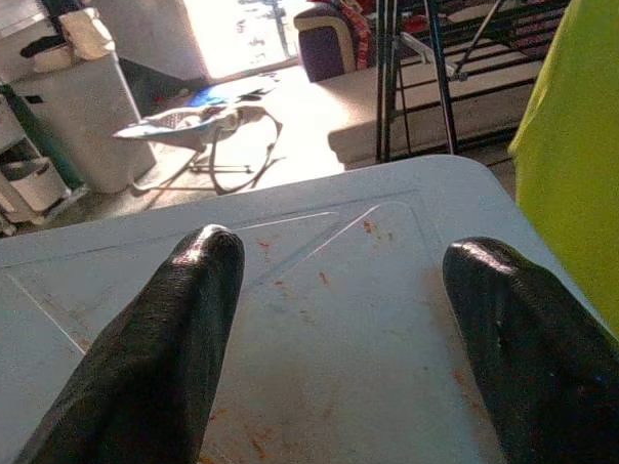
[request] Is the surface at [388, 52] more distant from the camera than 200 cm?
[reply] No
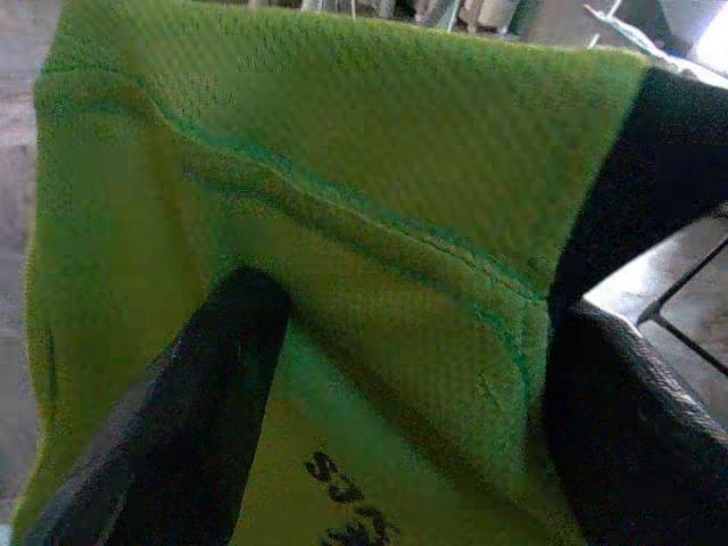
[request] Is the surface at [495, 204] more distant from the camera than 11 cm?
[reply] No
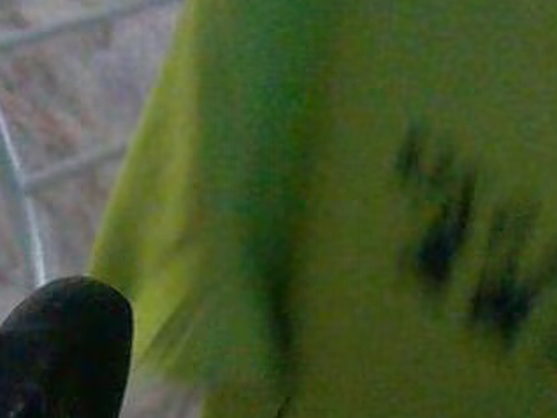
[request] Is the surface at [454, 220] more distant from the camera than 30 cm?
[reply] No
